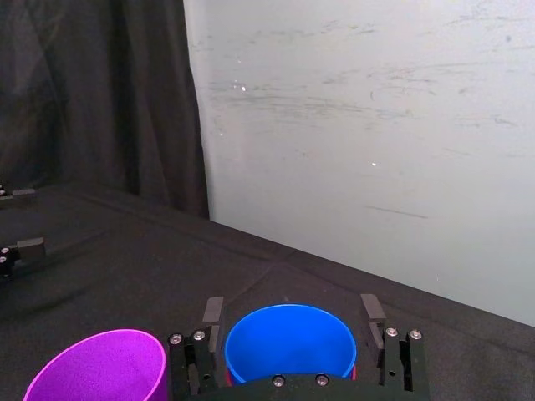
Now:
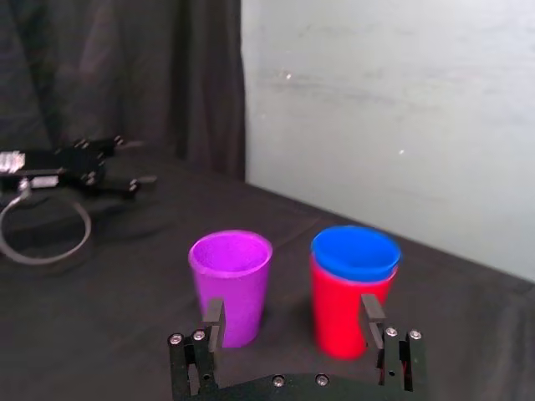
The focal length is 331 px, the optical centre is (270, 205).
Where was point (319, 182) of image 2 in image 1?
[288, 203]
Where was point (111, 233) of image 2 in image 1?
[4, 309]
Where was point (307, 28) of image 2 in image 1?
[257, 35]
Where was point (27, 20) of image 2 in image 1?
out of view
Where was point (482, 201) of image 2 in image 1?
[469, 214]
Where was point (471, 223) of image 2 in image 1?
[459, 239]
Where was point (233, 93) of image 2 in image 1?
[184, 111]
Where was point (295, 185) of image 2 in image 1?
[263, 207]
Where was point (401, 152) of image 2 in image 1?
[373, 166]
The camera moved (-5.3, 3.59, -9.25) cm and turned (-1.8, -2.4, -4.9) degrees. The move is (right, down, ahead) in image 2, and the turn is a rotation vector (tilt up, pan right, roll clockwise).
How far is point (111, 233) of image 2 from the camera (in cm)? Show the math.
In image 1: (4, 309)
Lens distortion: small
With the camera's turn undone = (4, 309) rotated by (1.8, 2.4, 4.9) degrees = (21, 273)
Shift in x = 21 - 111 = -90 px
Pixels from centre = 21 - 270 = -249 px
Depth = (focal length * move right - pixels from centre * move ahead) / shift = (331 * (-5.3) - (-249) * (-9.25)) / (-90) = (-1754.3 - 2303.25) / (-90) = -4057.55 / (-90) = 45.1 cm
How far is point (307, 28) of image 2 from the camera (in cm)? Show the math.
In image 1: (257, 35)
Lens distortion: small
With the camera's turn undone = (257, 35) rotated by (1.8, 2.4, 4.9) degrees = (286, 22)
Shift in x = 286 - 307 = -21 px
Pixels from centre = 286 - 270 = 16 px
Depth = (focal length * move right - pixels from centre * move ahead) / shift = (331 * (-5.3) - 16 * (-9.25)) / (-21) = (-1754.3 - (-148)) / (-21) = -1606.3 / (-21) = 76.5 cm
